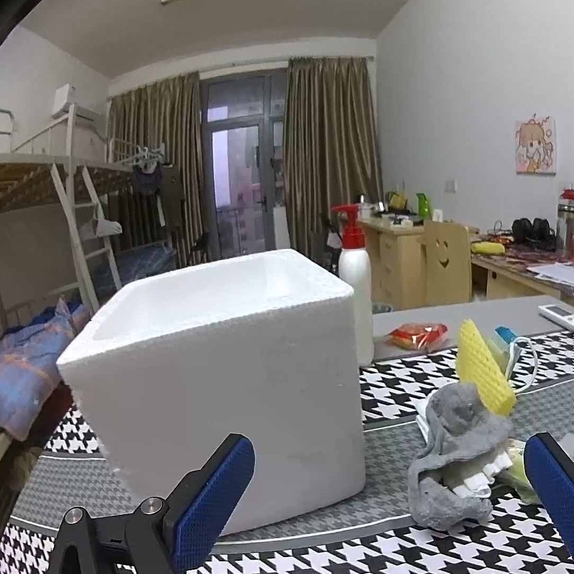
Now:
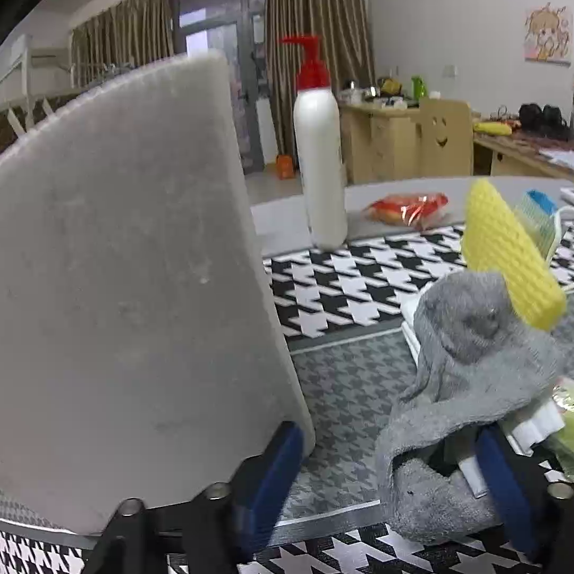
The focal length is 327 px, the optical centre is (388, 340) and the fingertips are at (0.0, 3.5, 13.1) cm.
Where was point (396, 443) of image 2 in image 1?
[419, 467]
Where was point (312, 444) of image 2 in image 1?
[363, 485]
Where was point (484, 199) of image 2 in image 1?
[468, 335]
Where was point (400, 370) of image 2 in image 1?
[415, 446]
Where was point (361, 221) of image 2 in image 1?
[383, 346]
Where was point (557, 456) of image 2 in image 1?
[515, 489]
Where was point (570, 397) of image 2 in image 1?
[517, 449]
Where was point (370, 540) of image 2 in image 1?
[400, 535]
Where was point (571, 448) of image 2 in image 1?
[522, 482]
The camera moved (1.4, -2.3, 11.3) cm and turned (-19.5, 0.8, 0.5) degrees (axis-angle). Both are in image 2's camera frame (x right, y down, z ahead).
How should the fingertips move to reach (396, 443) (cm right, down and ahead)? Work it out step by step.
Match in image 1: (419, 467)
Lens distortion: too large to triangulate
Depth by eye: about 10.4 cm
Right of the camera = (x - centre x) * depth / focal length = (396 - 388) * 10.4 / 327 = 0.3 cm
Down from the camera = (y - centre y) * depth / focal length = (443 - 340) * 10.4 / 327 = 3.3 cm
From the fingertips = (right, down, depth) - fingertips = (0.3, 3.3, 10.4) - (0.0, 3.5, 13.1) = (0.3, -0.2, -2.7) cm
Would the fingertips close on that exact spot? maybe
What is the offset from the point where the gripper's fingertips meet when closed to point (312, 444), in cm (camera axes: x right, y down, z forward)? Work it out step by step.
Match in image 1: (363, 485)
Lens distortion: too large to triangulate
Depth by eye: about 14.6 cm
Right of the camera: about -3.6 cm
Down from the camera: about 4.9 cm
From the fingertips = (right, down, depth) - fingertips = (-3.6, 4.9, 14.6) - (0.0, 3.5, 13.1) = (-3.6, 1.4, 1.5) cm
Would the fingertips close on that exact spot? maybe
